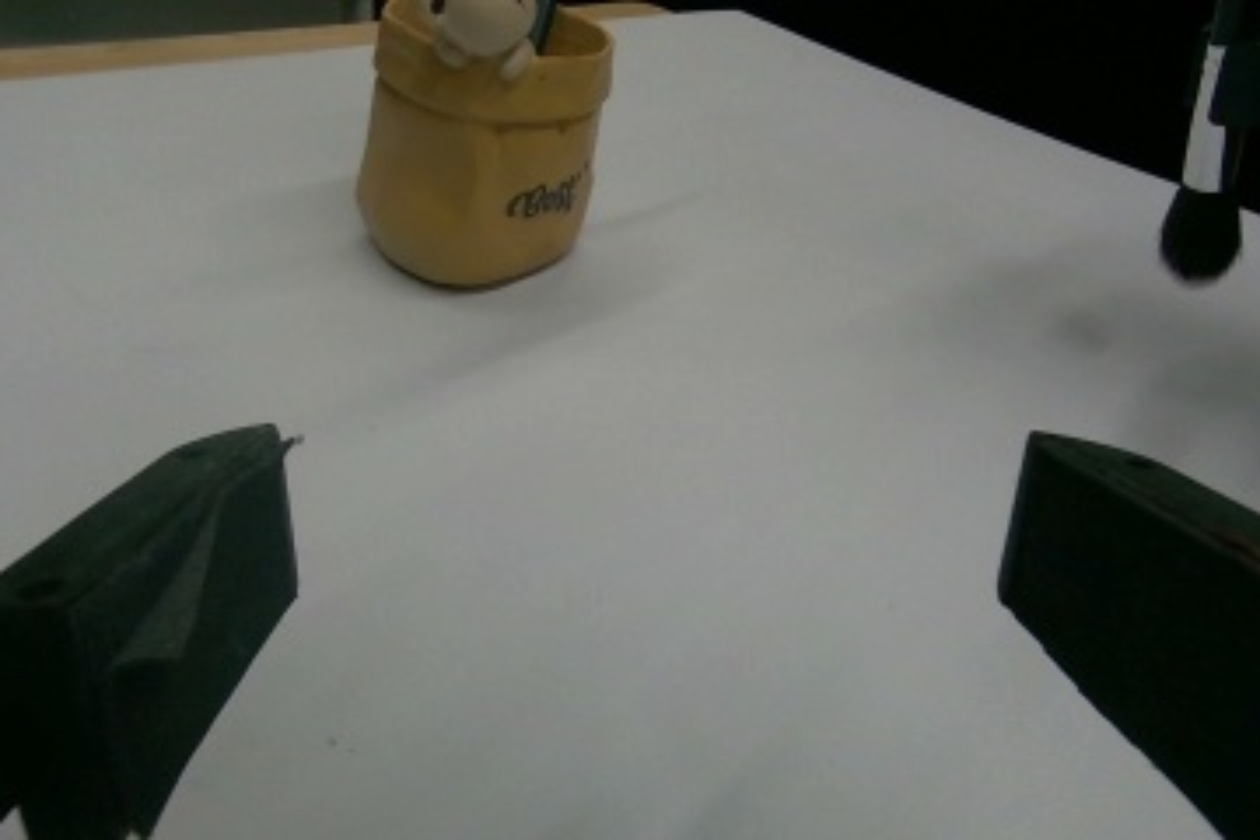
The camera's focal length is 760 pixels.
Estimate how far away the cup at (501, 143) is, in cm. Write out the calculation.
Actual span ≈ 7.5 cm
Edge pixels: (368, 126), (594, 156)
Apparent span = √((594 - 368)² + (156 - 126)²) = 228 px
Distance = focal length · actual span / apparent span = 760 · 7.5 / 228 = 25.0 cm
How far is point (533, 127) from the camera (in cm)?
23.5
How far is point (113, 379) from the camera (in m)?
0.207
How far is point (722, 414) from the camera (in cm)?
23.9
